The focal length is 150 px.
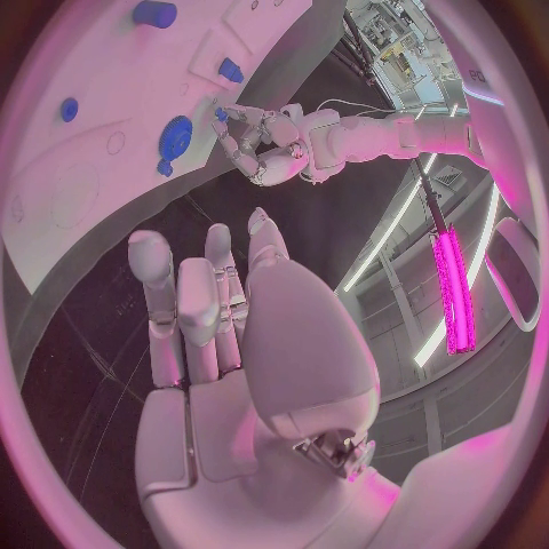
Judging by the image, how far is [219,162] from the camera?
1.387 ft

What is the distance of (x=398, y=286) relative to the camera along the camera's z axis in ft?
5.379

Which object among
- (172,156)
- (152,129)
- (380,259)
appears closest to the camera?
(152,129)

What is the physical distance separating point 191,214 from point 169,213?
0.119m

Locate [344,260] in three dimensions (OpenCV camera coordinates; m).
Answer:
(0.576, -0.087, 1.094)

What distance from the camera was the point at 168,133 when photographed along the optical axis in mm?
155

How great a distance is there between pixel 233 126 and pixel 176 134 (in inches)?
8.69

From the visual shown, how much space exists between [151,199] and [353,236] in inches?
45.52

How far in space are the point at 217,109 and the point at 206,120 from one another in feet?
0.093

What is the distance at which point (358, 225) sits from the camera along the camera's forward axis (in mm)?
988

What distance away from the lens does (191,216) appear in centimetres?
74.3

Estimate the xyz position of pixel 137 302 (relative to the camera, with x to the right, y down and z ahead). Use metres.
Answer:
(-0.601, 0.103, 0.556)

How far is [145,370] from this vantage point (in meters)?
0.503

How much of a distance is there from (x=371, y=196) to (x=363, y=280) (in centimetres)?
202.8

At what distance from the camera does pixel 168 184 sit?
0.260 m

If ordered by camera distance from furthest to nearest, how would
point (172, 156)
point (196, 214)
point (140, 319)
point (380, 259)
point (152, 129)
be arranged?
point (380, 259) > point (196, 214) > point (140, 319) > point (172, 156) > point (152, 129)

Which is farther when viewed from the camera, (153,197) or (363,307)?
(363,307)

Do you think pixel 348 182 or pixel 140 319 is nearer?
pixel 140 319

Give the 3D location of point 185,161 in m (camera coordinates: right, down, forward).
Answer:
(-0.171, -0.186, 0.260)

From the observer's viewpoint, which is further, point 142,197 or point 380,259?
point 380,259

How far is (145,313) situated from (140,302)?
0.174 feet

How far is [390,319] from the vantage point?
5.821 feet

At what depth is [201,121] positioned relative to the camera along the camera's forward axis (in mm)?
211
